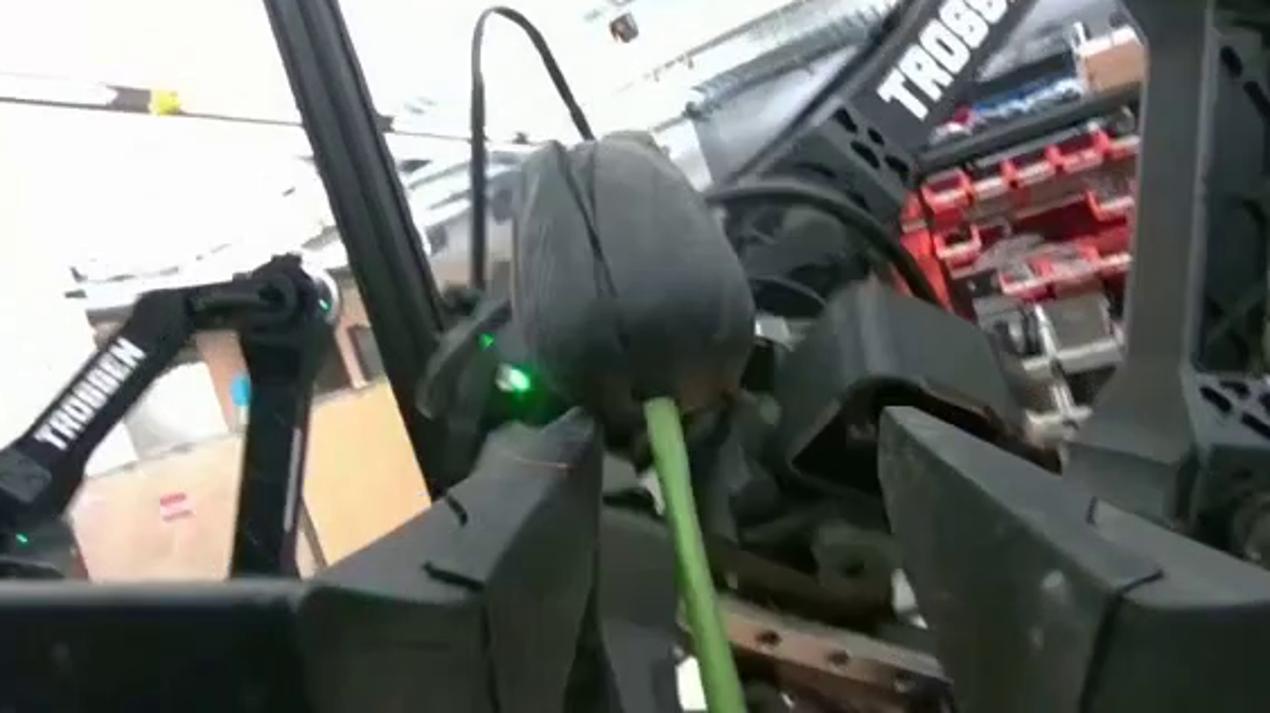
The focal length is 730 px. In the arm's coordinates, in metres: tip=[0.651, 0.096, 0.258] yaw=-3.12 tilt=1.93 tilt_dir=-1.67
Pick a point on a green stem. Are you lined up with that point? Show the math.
Green stem: at (689, 533)
Going straight down, the gripper lands at: (738, 434)
Offset right in the image ~ -0.011 m
Offset up in the image ~ -0.007 m
Image right, in the arm's axes = (cos(yaw), sin(yaw)) = (cos(-3.12), sin(-3.12)) = (-1.000, -0.022)
Image up, in the arm's axes = (-sin(yaw), cos(yaw)) = (0.022, -1.000)
Move = offset right * image right + offset up * image up = -0.011 * (-1.000, -0.022) + (-0.007) * (0.022, -1.000) = (0.011, 0.007) m
New position = tip + move = (0.651, 0.096) + (0.011, 0.007) = (0.662, 0.103) m
Length of the move = sqrt(0.011**2 + 0.007**2) = 0.013 m
Lined up (within 0.02 m)? 0.013 < 0.02, so yes
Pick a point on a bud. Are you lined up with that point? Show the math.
Bud: at (623, 285)
Going straight down, the gripper lands at: (738, 434)
Offset right in the image ~ -0.009 m
Offset up in the image ~ -0.004 m
Image right, in the arm's axes = (cos(yaw), sin(yaw)) = (cos(-3.12), sin(-3.12)) = (-1.000, -0.022)
Image up, in the arm's axes = (-sin(yaw), cos(yaw)) = (0.022, -1.000)
Move = offset right * image right + offset up * image up = -0.009 * (-1.000, -0.022) + (-0.004) * (0.022, -1.000) = (0.009, 0.004) m
New position = tip + move = (0.651, 0.096) + (0.009, 0.004) = (0.660, 0.100) m
Length of the move = sqrt(0.009**2 + 0.004**2) = 0.010 m
Lined up (within 0.02 m)? 0.010 < 0.02, so yes
